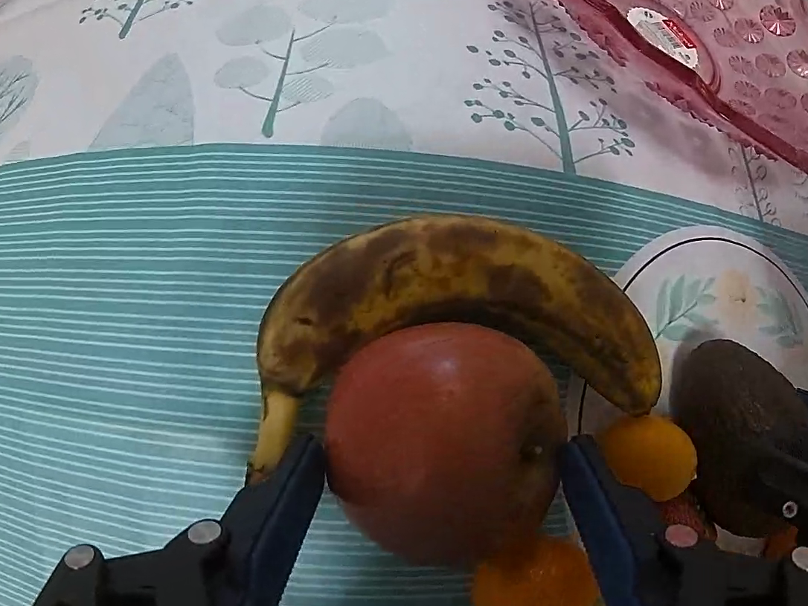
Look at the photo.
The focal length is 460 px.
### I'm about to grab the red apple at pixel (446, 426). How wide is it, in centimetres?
5.7 cm.

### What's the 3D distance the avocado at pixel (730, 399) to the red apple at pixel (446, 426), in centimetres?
10.9 cm.

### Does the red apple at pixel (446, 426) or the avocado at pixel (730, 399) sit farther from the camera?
The avocado.

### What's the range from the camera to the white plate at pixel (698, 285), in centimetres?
18.9 cm.

